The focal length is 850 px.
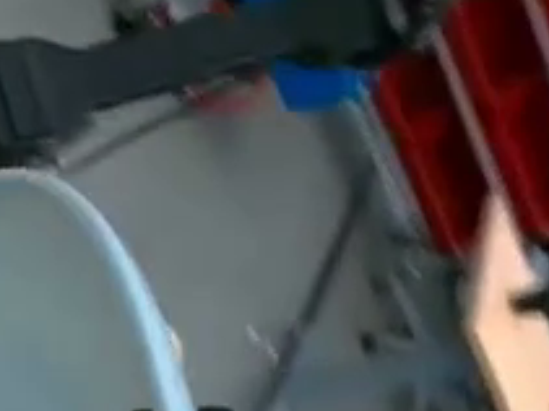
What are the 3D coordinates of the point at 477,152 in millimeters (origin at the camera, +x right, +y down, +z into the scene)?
(728, -188, 3404)

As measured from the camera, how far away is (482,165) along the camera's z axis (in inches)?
133.09

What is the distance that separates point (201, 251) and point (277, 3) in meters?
1.846

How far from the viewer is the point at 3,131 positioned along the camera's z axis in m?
0.523

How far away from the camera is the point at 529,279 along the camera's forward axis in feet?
8.371

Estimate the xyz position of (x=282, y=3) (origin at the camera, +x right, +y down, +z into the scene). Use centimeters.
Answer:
(0.1, -13.5, 59.8)

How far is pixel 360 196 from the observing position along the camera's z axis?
3.609 metres

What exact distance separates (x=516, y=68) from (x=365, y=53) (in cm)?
275.3

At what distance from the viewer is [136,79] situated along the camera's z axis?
56.6 cm

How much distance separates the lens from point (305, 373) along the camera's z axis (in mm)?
2659

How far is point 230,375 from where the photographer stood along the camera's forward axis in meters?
2.356

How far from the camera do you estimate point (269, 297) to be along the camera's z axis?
2685mm

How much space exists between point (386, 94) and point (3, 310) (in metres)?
3.289

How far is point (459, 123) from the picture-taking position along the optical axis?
346.1cm

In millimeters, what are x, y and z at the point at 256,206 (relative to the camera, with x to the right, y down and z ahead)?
(-71, 7, 2794)
